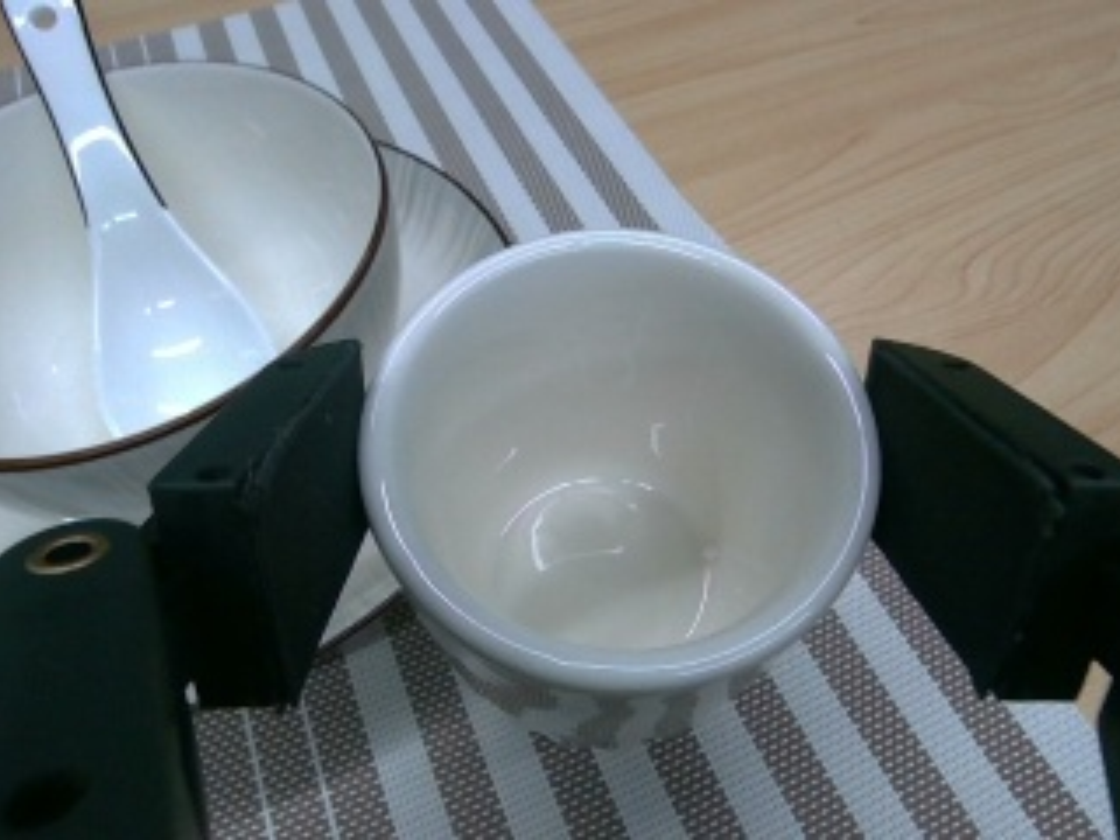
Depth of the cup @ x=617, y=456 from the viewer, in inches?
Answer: 5.6 in.
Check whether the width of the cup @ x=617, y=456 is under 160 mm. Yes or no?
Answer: Yes.
